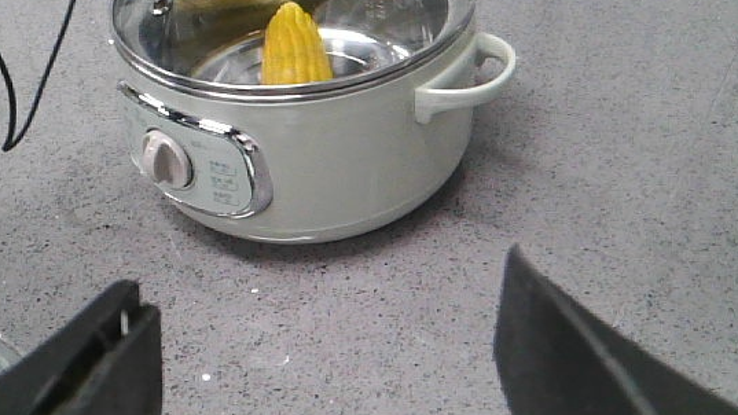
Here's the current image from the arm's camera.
Which way do we move the knob to line it up with the gripper, right or left in the photo?
=> right
Hey, the place where the knob at x=166, y=165 is: how would the yellow corn at x=294, y=55 have to move to get there, in the camera's left/right, up/down and forward/back? (in cm) Use signs: + is right and down and forward.
=> -7.5, 7.3, -5.7
Along the horizontal axis of the image, is the pot at x=316, y=161 left or right of the knob?
=> right
vertically in the picture, does the yellow corn go down or up to reach the pot at x=316, y=161?
=> down
